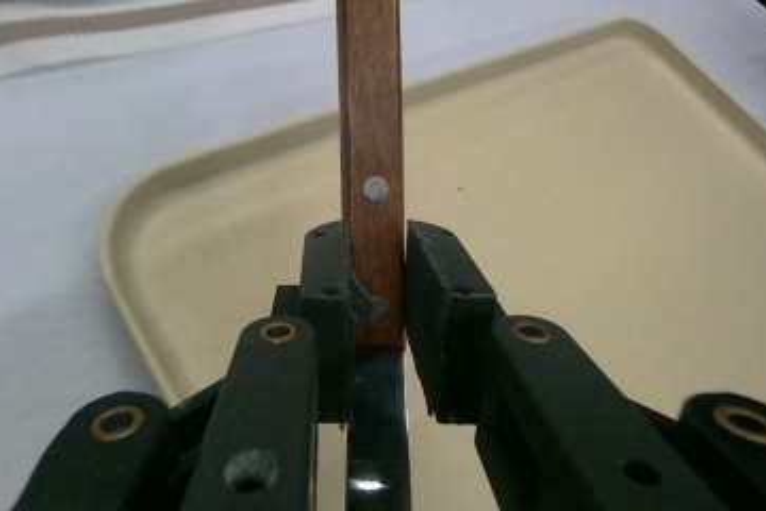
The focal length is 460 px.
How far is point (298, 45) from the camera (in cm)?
22.1
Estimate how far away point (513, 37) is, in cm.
27.9
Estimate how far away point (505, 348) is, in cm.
7.0
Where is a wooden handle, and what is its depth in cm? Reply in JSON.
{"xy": [381, 122], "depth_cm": 10.3}
